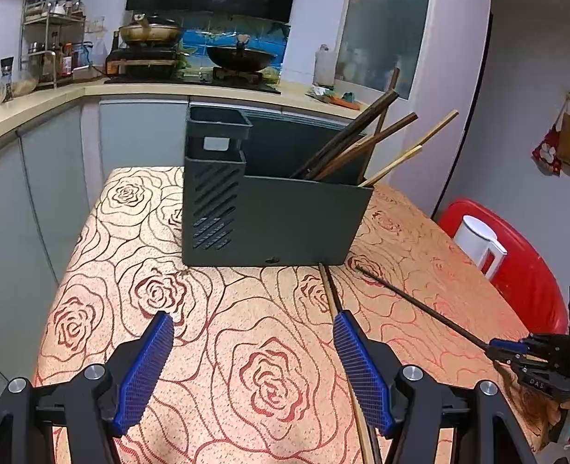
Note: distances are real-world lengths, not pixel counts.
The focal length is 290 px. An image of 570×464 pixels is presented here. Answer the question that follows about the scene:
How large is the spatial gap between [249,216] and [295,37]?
4.996ft

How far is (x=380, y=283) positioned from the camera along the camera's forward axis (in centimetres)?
35.9

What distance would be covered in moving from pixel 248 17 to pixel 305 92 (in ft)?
1.762

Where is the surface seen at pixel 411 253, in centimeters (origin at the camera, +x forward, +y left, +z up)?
(44.5, -21.1, -3.3)

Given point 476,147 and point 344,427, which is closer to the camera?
point 344,427

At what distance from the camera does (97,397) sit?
0.056 meters

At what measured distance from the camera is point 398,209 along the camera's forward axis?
22.96 inches

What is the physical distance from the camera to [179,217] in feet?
1.250

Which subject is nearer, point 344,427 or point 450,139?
point 344,427

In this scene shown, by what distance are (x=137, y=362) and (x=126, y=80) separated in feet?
4.111

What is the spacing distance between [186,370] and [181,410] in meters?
0.037

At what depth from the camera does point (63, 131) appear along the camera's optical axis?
28.51 inches

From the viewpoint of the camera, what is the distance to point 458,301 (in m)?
0.363

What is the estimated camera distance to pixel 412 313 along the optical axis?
32.4cm

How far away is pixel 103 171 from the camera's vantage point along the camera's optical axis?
100.9 centimetres

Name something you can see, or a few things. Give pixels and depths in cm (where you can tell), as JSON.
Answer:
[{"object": "dark chopstick", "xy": [419, 303], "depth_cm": 33.9}, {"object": "white jug", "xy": [479, 243], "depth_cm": 69.6}, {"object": "dark grey utensil holder", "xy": [275, 215], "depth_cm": 29.8}, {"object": "rose-patterned table", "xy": [252, 378], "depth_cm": 21.3}, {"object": "red chair", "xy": [530, 271]}]

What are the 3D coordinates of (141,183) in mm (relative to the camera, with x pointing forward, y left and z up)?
(446, 245, 86)
